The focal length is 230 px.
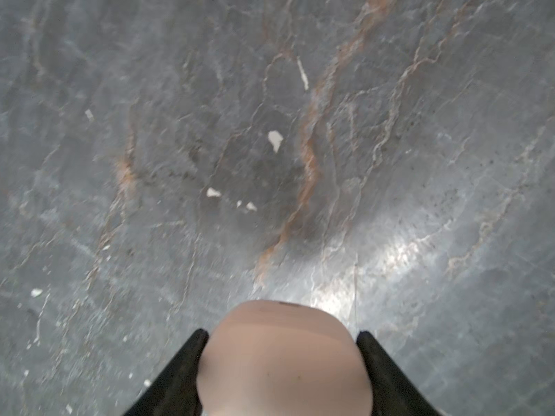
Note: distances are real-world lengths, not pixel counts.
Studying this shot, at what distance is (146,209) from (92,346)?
0.119 meters

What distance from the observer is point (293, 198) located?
134mm

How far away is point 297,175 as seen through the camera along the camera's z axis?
0.429 feet

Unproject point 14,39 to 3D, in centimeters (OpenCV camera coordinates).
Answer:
(-15.3, -9.3, 14.0)

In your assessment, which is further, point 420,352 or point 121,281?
point 121,281

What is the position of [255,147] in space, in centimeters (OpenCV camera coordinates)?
(-1.2, -3.2, 13.1)

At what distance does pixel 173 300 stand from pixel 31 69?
0.157m

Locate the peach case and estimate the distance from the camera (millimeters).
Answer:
(283,359), 79 millimeters

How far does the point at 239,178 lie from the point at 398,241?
0.317ft

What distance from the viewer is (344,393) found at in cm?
7.6

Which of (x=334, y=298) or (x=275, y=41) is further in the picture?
(x=334, y=298)

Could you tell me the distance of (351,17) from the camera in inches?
4.39

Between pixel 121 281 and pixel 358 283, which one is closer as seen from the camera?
pixel 358 283

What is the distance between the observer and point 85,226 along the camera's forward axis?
0.523 ft

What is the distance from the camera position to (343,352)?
0.080m

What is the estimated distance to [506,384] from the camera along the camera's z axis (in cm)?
13.7

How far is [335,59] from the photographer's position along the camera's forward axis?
116 millimetres

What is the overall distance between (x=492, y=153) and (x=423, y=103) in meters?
0.042
